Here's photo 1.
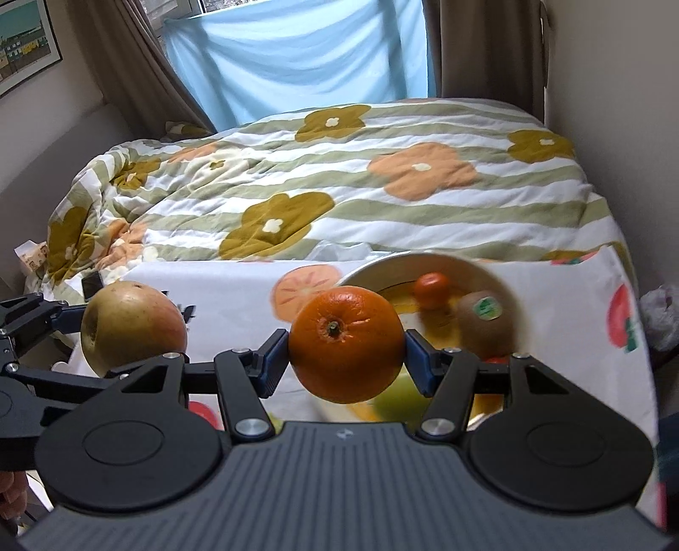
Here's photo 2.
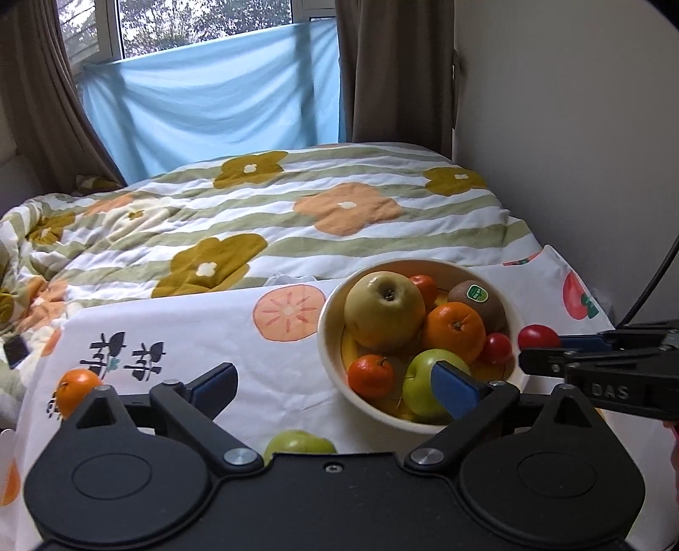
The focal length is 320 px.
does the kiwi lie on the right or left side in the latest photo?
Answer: Right.
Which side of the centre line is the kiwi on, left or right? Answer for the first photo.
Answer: Right.
